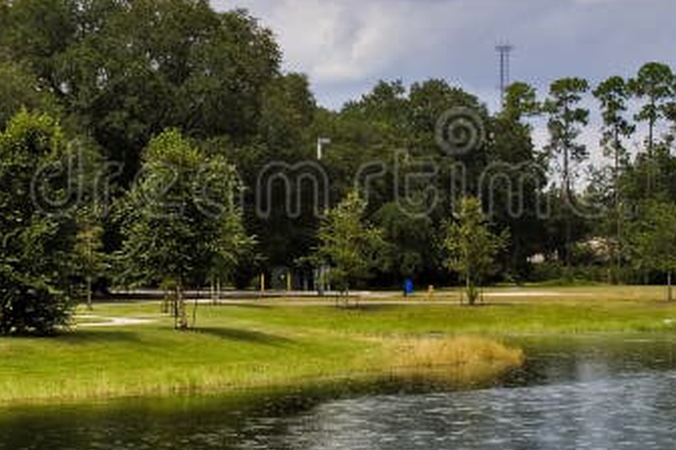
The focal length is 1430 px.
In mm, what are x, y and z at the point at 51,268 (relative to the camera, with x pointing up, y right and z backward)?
(-1613, -10737, -53626)

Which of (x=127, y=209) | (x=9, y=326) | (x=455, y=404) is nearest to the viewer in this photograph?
(x=455, y=404)

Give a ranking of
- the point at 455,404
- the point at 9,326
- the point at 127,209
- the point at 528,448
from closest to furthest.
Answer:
the point at 528,448
the point at 455,404
the point at 9,326
the point at 127,209

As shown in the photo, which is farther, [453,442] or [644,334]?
[644,334]

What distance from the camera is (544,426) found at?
3908 cm

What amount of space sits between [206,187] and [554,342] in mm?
19366

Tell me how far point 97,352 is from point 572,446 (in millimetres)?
21058

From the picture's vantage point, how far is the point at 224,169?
65.7 m

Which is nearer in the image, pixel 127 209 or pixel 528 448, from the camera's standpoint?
pixel 528 448

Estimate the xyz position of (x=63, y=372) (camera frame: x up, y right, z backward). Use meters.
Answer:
(-4.88, -9.08, -47.49)

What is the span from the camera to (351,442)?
119ft

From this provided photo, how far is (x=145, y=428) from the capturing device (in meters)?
39.0

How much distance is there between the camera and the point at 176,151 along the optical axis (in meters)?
63.2

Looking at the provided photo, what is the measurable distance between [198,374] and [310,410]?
7.78 m

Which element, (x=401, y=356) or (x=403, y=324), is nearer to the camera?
(x=401, y=356)

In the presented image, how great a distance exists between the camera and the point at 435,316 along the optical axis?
77247 mm

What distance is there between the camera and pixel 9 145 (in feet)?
179

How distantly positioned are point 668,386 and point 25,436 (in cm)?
2274

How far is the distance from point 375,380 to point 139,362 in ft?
28.9

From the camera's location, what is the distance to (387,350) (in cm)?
6008

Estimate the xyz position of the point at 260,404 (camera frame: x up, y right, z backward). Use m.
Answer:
(-5.63, -2.43, -45.07)

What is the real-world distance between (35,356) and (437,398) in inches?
541

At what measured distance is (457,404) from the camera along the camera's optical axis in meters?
44.7
